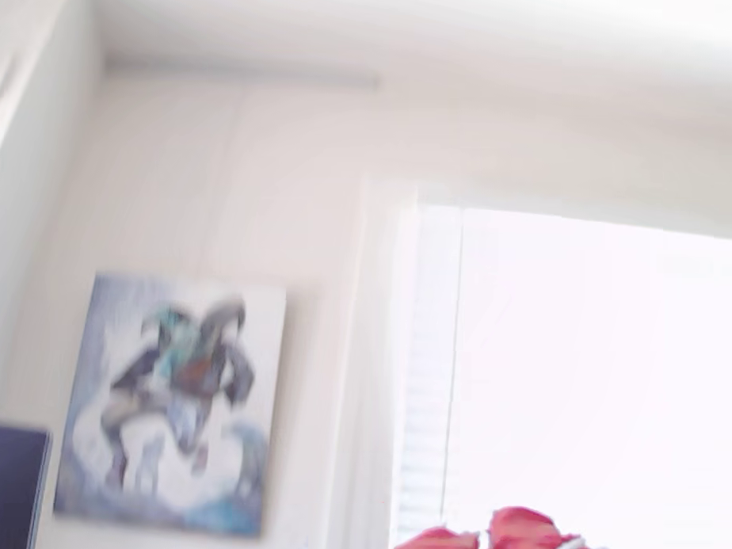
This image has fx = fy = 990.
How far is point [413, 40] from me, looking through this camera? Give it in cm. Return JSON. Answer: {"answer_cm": 117.5}
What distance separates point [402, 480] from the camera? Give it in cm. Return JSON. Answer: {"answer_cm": 99.0}
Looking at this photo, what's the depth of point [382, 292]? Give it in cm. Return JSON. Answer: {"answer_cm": 109.4}
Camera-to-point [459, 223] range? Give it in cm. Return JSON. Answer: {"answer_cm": 115.1}
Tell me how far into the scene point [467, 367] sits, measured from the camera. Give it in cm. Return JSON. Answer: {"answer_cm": 106.2}
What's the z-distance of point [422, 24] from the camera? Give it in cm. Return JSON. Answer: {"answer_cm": 115.5}
